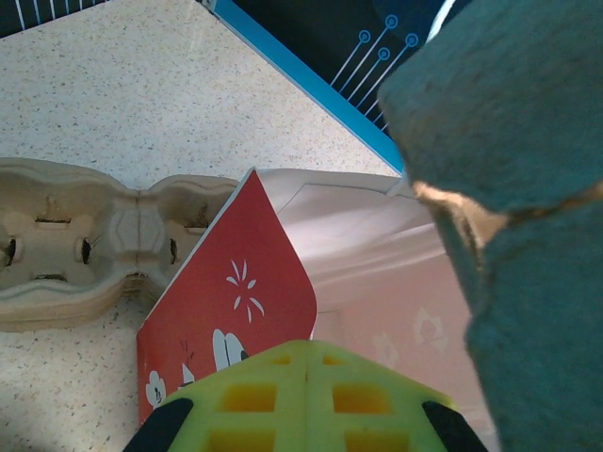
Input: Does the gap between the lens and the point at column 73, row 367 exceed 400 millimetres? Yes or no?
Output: no
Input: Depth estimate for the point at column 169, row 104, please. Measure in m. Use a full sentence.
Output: From the viewpoint of this photo, the point at column 169, row 104 is 0.43 metres away.
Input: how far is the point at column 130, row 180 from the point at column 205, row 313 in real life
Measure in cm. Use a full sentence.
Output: Taking depth into account, the point at column 205, row 313 and the point at column 130, row 180 are 26 centimetres apart.
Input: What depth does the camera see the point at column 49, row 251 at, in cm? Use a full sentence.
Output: The point at column 49, row 251 lies at roughly 26 centimetres from the camera.
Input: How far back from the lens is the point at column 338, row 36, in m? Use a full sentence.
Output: The distance between the lens and the point at column 338, row 36 is 0.54 metres.
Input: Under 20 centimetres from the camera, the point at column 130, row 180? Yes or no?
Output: no
